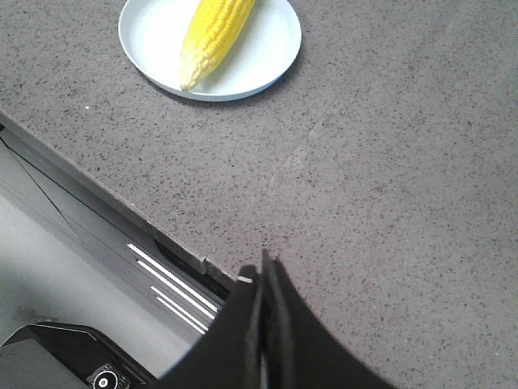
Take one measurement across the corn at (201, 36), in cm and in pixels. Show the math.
Real size ~ 4.1 cm
Edge pixels: (187, 29), (228, 49)
Size in pixels = sqrt((228 - 187)**2 + (49 - 29)**2) = 46 px
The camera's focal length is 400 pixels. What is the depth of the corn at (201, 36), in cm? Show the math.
Distance from the camera = focal length * real size / size in pixels = 400 * 4.1 / 46 = 35.7 cm
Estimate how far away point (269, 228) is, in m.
0.331
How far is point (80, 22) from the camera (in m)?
0.419
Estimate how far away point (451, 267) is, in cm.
33.2
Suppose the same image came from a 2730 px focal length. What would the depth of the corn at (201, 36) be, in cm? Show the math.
Distance from the camera = focal length * real size / size in pixels = 2730 * 4.1 / 46 = 243.3 cm
